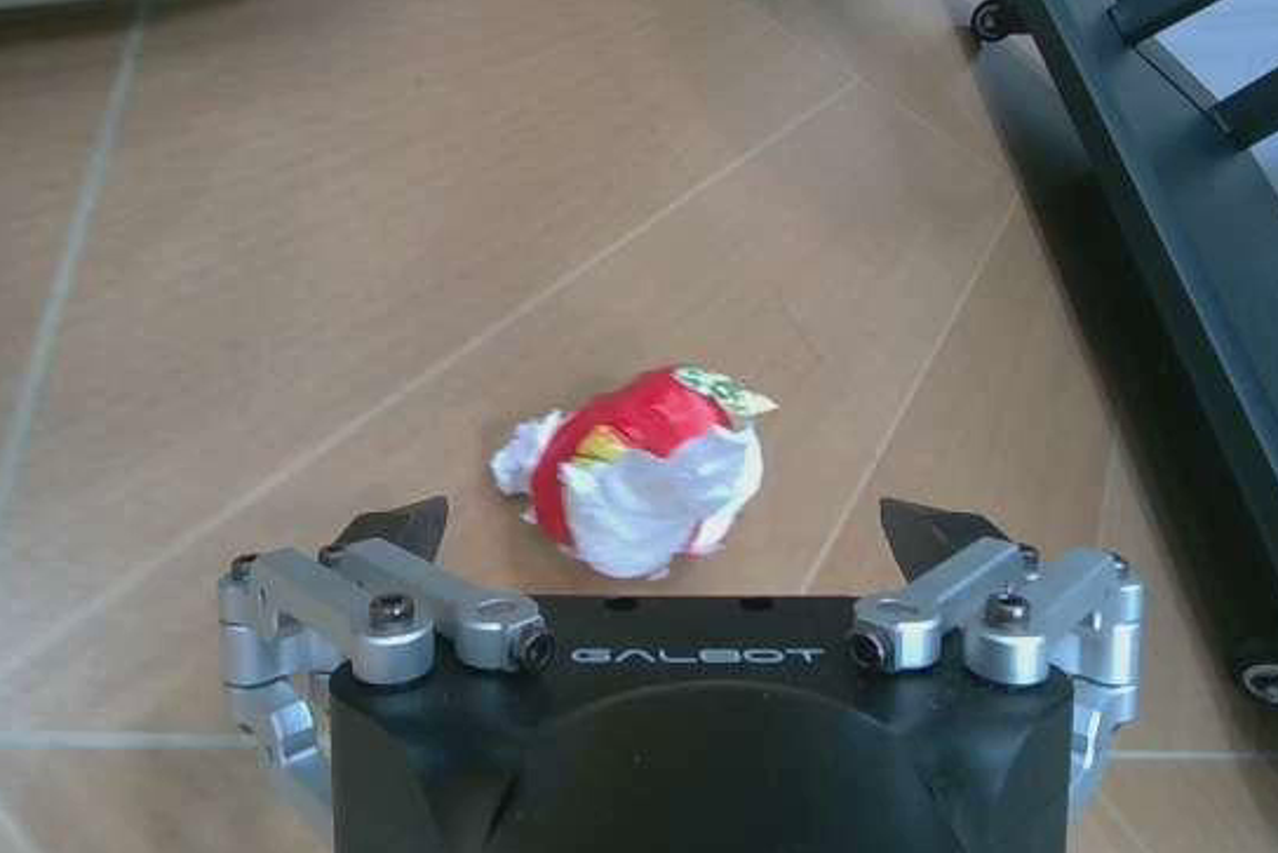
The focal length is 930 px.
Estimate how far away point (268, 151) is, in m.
0.28
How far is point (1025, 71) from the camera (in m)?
0.90
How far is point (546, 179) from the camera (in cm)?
36.1
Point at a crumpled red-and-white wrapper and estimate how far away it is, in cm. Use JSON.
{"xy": [637, 471], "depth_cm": 23.6}
